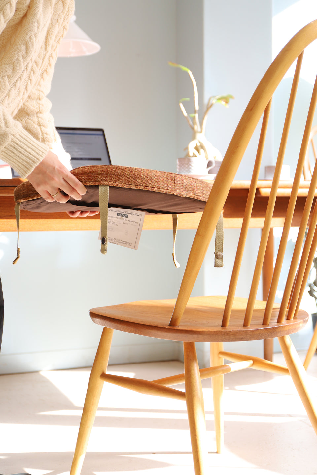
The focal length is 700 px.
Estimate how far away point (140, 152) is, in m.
2.612
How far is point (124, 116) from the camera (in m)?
2.585
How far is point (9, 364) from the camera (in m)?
2.447
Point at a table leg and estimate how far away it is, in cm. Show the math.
Position in the image: (266, 286)
Endpoints: (267, 358), (271, 227)
Apparent span = sqrt((271 - 267)^2 + (358 - 227)^2) = 131 px
Actual span: about 47.4 cm
Distance from the camera = focal length * actual span / apparent span = 700 * 47.4 / 131 = 253.3 cm
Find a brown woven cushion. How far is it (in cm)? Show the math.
Position in the image: (125, 192)
Endpoints: (14, 193), (211, 187)
Apparent span = sqrt((211 - 14)^2 + (193 - 187)^2) = 197 px
Actual span: about 38.0 cm
Distance from the camera = focal length * actual span / apparent span = 700 * 38.0 / 197 = 135.0 cm
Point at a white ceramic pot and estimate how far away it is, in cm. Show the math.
Position in the image: (192, 166)
Endpoints: (177, 165), (211, 167)
Apparent span = sqrt((211 - 177)^2 + (167 - 165)^2) = 34 px
Actual span: about 9.8 cm
Distance from the camera = focal length * actual span / apparent span = 700 * 9.8 / 34 = 201.8 cm
